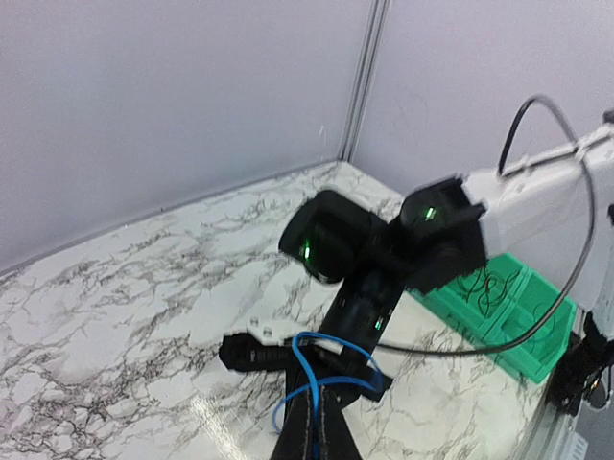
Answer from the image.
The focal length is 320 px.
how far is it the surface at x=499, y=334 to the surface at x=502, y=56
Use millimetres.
I'd say 551 mm.
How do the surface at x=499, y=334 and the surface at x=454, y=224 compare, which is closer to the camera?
The surface at x=454, y=224.
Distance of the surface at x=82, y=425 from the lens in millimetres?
Maybe 265 mm.
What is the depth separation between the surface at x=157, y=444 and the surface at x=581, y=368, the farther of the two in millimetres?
Around 100 mm, I think.
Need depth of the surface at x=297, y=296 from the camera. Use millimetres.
That's 486 mm.
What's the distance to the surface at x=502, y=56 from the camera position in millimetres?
Roughly 527 mm.
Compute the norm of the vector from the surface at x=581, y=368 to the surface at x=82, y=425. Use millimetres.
Close to 722 mm.
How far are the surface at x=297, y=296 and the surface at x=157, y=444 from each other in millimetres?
Just about 289 mm.
